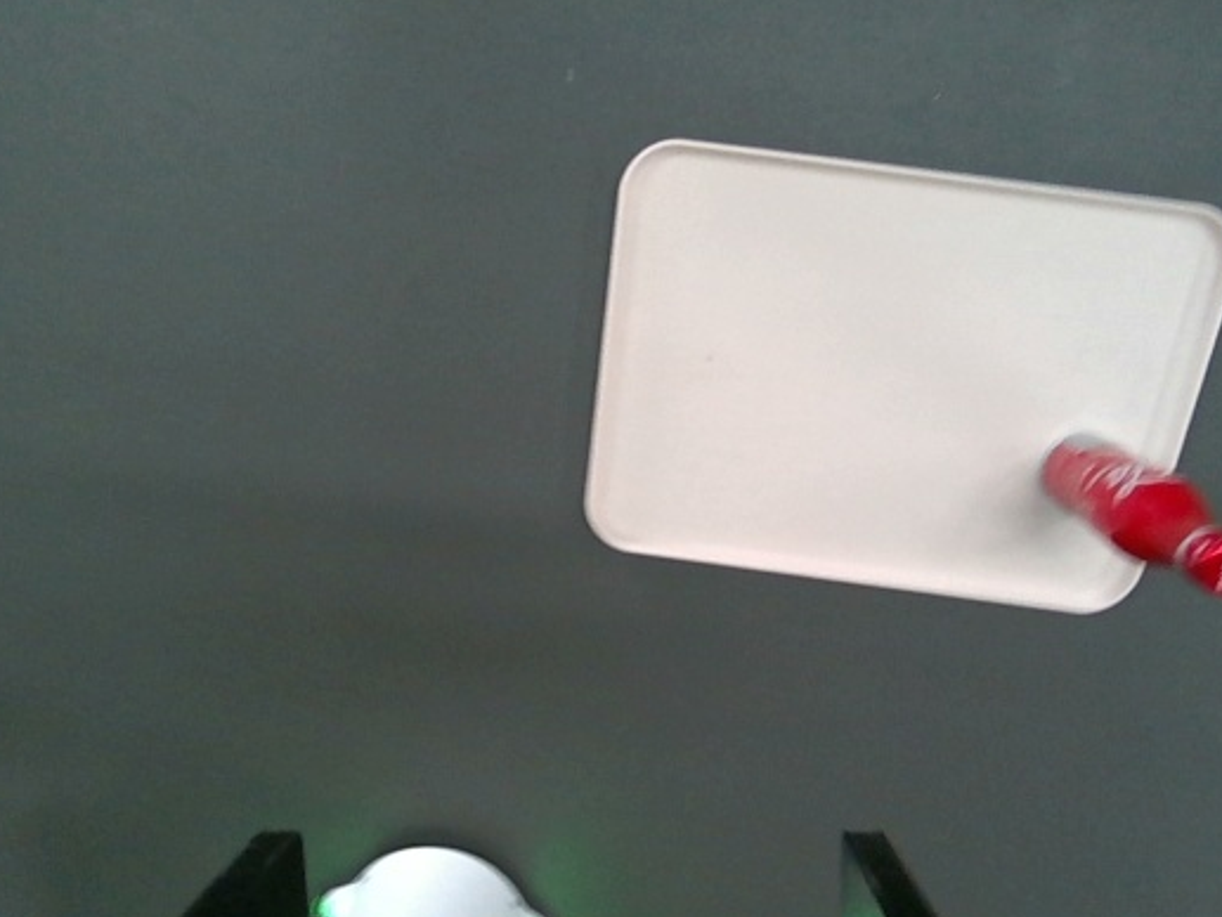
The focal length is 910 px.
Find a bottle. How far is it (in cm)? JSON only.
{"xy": [1154, 516], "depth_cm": 46.5}
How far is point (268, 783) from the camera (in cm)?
71.0
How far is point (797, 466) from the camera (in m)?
0.61
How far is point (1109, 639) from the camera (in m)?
0.64
